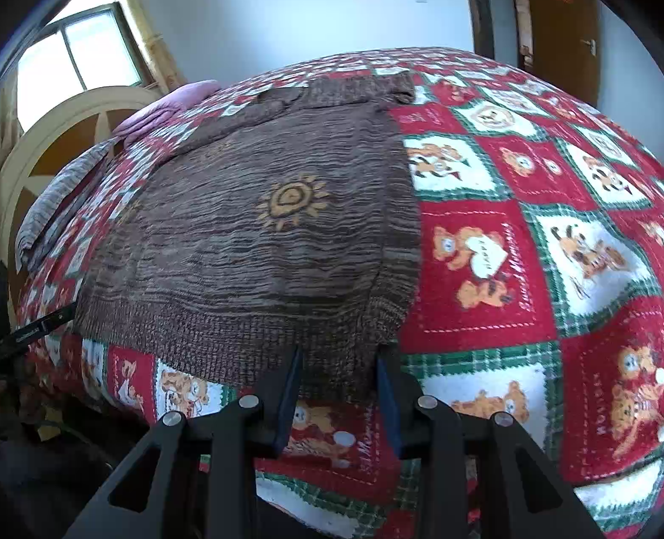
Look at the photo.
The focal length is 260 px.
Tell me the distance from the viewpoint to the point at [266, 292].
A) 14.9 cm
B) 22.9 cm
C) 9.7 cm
A
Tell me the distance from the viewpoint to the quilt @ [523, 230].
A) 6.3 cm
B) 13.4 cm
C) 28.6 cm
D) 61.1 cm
B
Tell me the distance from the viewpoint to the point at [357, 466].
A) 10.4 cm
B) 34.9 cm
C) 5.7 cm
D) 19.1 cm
A
